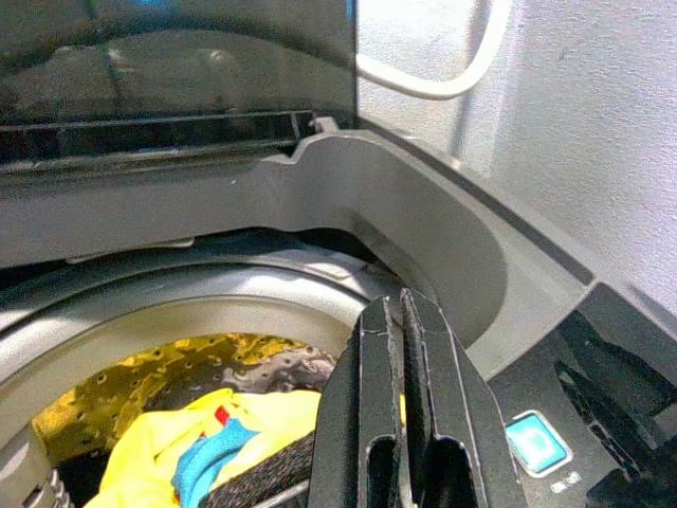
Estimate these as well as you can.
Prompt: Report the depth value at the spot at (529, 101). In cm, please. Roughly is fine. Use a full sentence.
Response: Seen from the camera, the spot at (529, 101) lies at a depth of 69 centimetres.

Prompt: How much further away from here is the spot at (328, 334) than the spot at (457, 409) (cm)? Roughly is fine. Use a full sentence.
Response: The front-to-back separation from the spot at (457, 409) back to the spot at (328, 334) is 39 centimetres.

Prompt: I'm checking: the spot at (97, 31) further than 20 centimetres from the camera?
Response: Yes

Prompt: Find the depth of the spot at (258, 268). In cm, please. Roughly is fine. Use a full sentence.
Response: The z-distance from the camera to the spot at (258, 268) is 44 centimetres.

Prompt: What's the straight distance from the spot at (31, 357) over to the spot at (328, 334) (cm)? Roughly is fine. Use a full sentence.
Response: A straight line from the spot at (31, 357) to the spot at (328, 334) would be 27 centimetres long.

